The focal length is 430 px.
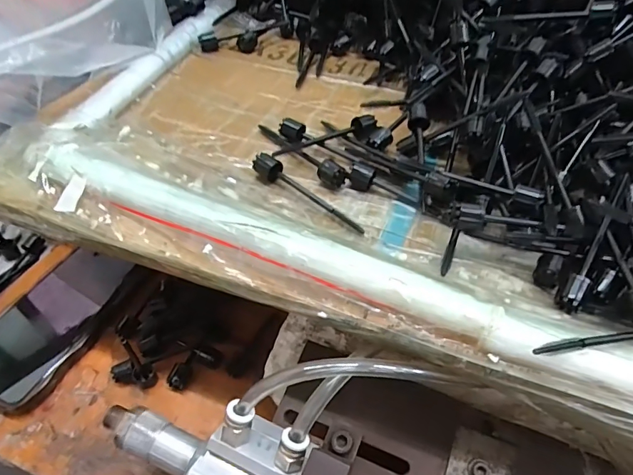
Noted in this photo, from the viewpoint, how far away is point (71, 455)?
30.0 cm

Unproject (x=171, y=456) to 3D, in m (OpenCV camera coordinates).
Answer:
(-0.079, 0.120, 0.237)

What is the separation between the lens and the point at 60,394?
33.0 centimetres

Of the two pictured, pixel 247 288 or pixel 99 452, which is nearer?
pixel 247 288

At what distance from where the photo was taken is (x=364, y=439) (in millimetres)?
265

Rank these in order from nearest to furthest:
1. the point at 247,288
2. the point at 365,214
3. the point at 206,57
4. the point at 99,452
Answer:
the point at 247,288 → the point at 365,214 → the point at 99,452 → the point at 206,57

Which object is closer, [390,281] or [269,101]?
[390,281]

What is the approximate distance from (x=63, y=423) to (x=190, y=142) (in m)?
0.223

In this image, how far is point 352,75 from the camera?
39.2 centimetres

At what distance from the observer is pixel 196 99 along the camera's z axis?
0.354 m

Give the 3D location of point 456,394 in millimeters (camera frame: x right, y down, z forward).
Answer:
(94, 105, 287)

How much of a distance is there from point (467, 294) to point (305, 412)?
3.92 inches

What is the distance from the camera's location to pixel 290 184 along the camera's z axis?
289 millimetres

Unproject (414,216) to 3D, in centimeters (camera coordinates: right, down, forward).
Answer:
(6.2, -1.3, 27.4)

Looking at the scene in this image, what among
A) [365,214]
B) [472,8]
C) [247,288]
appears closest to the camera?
[247,288]

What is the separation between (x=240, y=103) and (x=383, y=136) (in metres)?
0.126

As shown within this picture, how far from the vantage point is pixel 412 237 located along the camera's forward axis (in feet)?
0.860

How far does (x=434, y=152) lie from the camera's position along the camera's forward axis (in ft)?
1.035

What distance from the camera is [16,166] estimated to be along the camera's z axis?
0.288 meters

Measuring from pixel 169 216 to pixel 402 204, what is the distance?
14.4 cm

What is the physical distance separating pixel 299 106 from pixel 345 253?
175 millimetres

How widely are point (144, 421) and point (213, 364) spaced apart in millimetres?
97

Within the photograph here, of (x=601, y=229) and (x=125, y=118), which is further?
(x=125, y=118)
